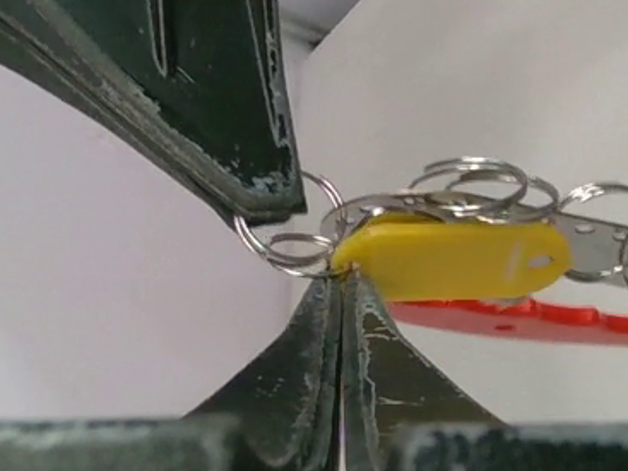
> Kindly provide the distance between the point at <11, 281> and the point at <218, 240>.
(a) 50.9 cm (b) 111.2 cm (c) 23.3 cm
c
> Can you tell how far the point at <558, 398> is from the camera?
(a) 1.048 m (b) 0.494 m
b
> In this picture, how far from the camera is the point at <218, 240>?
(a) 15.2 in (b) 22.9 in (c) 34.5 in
c
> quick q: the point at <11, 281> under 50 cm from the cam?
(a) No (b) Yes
a
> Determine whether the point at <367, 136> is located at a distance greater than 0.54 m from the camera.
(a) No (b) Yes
b
